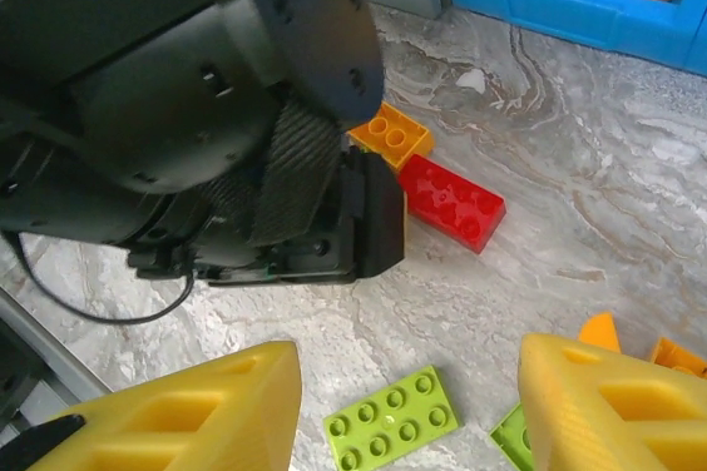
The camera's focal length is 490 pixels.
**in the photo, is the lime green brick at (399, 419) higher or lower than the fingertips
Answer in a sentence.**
The lime green brick at (399, 419) is lower in the photo.

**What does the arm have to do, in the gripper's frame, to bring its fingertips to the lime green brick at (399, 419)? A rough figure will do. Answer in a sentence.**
Along the gripper's own axes, the lime green brick at (399, 419) is offset from the fingertips by 2 mm left, 139 mm down and 96 mm forward.

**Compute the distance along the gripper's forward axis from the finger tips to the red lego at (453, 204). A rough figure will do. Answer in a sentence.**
Along the gripper's pointing direction, the red lego at (453, 204) lies ahead of the fingertips by 177 mm.

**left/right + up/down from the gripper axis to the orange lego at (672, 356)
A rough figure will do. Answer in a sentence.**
To center the orange lego at (672, 356) on the tool axis, the gripper moves 122 mm right and 97 mm down.

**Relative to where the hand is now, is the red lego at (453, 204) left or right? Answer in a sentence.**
To center on the red lego at (453, 204), the arm must translate right.

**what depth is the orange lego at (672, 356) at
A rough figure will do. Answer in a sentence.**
Measured from the camera, the orange lego at (672, 356) is 220 mm away.

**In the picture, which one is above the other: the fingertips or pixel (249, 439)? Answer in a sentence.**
In the picture, the fingertips are above pixel (249, 439).

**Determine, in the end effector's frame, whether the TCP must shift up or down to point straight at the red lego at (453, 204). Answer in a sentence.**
To aim directly at the red lego at (453, 204), the end effector must shift, in its own frame, down.

